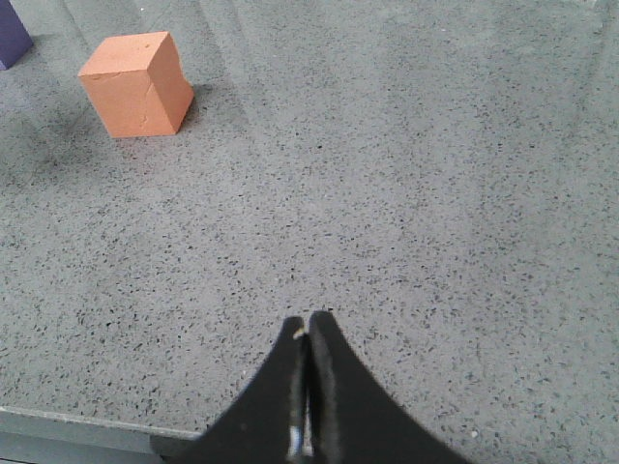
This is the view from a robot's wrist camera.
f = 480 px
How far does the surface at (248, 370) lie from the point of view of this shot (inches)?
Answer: 9.8
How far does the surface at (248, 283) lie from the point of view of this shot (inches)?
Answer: 11.3
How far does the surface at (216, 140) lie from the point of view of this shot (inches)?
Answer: 15.5
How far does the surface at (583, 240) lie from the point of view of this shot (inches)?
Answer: 10.7
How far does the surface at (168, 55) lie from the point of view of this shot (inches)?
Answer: 15.8
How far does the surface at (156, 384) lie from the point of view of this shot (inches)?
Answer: 9.9
